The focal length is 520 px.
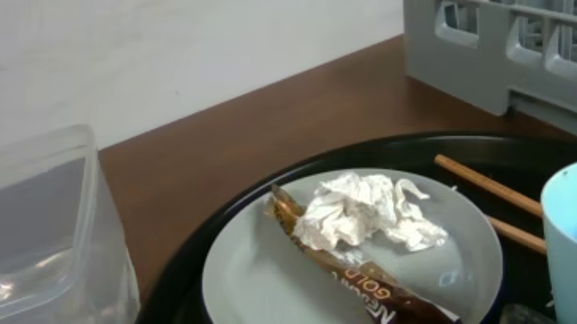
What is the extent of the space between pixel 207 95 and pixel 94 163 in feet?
1.06

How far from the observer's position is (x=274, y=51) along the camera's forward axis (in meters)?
0.66

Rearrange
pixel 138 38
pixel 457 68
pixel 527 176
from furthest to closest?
pixel 138 38
pixel 457 68
pixel 527 176

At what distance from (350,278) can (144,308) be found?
0.13 metres

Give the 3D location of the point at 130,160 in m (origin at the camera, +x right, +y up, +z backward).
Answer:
(-0.179, 0.002, -0.569)

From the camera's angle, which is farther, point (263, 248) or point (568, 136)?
point (568, 136)

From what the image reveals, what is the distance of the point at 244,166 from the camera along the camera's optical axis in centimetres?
50.4

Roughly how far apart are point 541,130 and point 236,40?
35.3 cm

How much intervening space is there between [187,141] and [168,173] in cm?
6.4

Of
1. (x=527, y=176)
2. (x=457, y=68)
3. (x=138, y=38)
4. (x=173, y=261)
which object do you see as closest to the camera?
(x=173, y=261)

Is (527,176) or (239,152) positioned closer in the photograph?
(527,176)

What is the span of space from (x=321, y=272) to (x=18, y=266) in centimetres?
25.4

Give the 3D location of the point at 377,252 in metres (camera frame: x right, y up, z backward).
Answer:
(0.060, -0.061, -0.357)

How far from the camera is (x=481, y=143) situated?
420 mm

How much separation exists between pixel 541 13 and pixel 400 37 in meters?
0.32

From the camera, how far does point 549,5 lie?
0.62m

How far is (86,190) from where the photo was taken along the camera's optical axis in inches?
11.76

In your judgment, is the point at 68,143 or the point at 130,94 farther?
the point at 130,94

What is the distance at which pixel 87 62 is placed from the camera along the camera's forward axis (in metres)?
0.56

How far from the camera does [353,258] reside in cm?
34.3

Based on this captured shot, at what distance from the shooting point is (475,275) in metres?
0.32

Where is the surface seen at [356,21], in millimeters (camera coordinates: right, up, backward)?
(89, 188, -690)

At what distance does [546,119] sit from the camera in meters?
0.44
